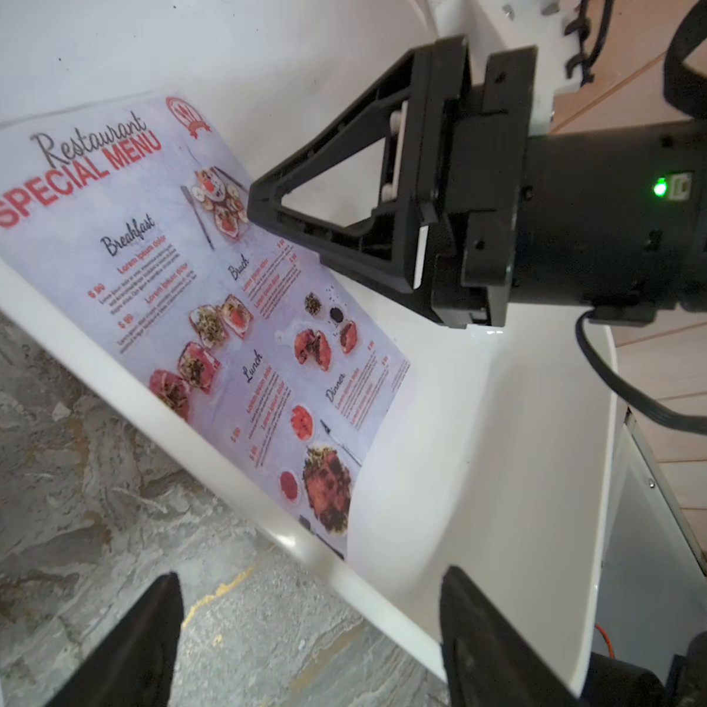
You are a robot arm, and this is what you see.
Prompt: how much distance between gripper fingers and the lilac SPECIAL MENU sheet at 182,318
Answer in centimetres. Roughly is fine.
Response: Looks like 12 centimetres.

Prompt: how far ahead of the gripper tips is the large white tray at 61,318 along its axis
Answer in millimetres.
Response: The large white tray at 61,318 is 23 millimetres ahead.

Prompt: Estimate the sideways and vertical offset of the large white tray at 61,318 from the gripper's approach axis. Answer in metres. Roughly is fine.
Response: Shift 0.06 metres left and 0.06 metres up.

